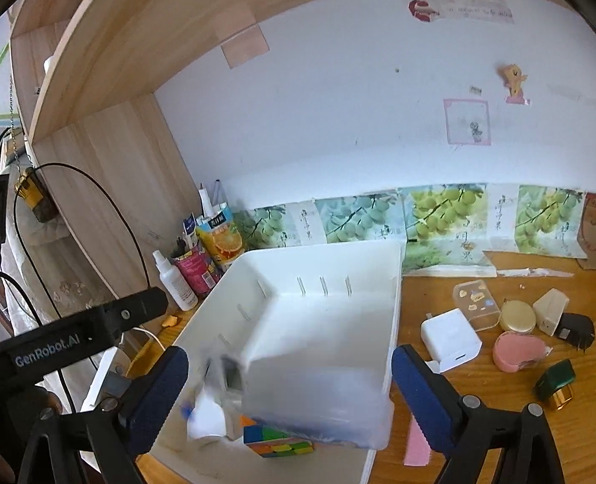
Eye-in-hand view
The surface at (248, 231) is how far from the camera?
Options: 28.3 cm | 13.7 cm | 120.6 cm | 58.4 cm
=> 58.4 cm
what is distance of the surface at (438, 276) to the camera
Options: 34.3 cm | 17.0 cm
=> 34.3 cm
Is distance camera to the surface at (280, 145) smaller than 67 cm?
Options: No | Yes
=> Yes
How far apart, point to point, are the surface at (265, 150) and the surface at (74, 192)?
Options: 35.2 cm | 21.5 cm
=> 35.2 cm
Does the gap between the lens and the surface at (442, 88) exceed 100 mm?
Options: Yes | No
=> Yes
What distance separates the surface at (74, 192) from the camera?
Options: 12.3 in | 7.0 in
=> 12.3 in
